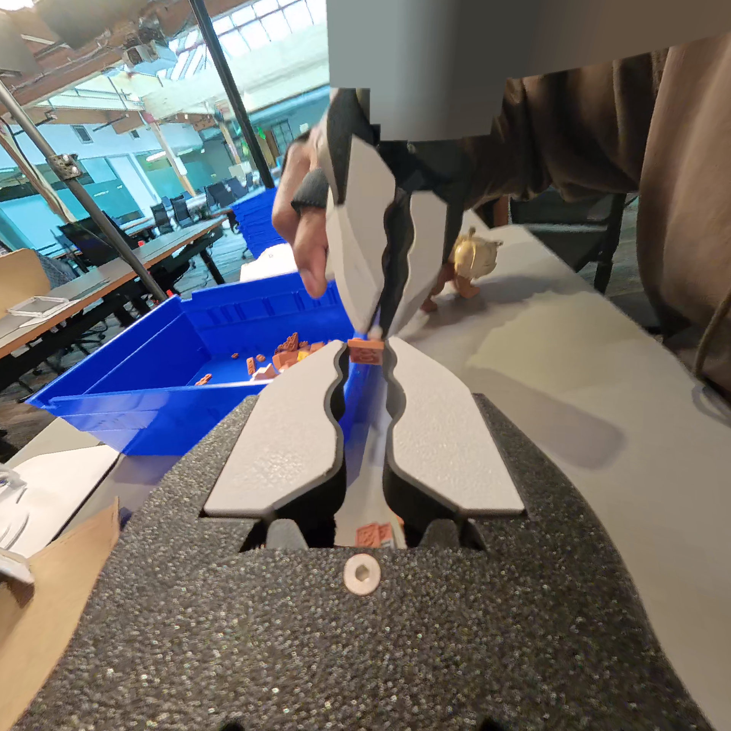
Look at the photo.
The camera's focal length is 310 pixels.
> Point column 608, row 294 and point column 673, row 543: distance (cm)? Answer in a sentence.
The vector from point column 608, row 294 to point column 673, row 543 has a length of 190.6 cm.
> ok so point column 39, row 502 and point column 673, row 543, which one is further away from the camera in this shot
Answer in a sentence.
As for point column 39, row 502 and point column 673, row 543, the farther away is point column 39, row 502.
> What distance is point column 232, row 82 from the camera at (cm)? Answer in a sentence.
The photo places point column 232, row 82 at a depth of 117.5 cm.
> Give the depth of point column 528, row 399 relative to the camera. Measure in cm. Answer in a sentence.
Looking through the camera, point column 528, row 399 is about 26.4 cm away.
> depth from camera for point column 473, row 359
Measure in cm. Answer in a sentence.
The distance from the camera to point column 473, row 359 is 32.1 cm.
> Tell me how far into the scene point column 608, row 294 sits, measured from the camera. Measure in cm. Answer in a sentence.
From the lens, point column 608, row 294 is about 162.9 cm away.
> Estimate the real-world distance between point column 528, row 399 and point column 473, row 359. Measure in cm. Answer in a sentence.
Point column 473, row 359 lies at a distance from point column 528, row 399 of about 7.2 cm.
